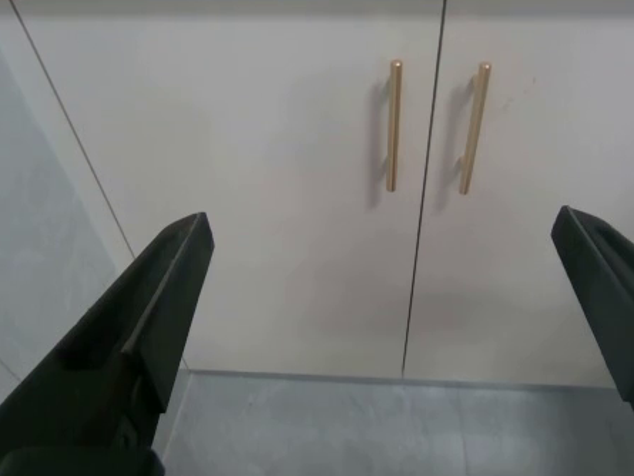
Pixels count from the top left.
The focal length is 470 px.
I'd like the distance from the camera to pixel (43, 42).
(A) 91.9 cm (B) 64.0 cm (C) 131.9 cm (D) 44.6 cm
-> (D) 44.6 cm
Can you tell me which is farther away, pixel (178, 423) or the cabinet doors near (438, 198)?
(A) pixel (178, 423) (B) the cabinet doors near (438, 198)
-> (A) pixel (178, 423)
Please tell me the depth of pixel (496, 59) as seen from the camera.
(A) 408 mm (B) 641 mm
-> (A) 408 mm
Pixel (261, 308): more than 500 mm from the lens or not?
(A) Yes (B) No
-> (A) Yes
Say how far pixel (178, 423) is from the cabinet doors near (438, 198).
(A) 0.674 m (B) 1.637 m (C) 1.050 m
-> (A) 0.674 m
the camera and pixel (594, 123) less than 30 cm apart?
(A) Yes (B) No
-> (B) No
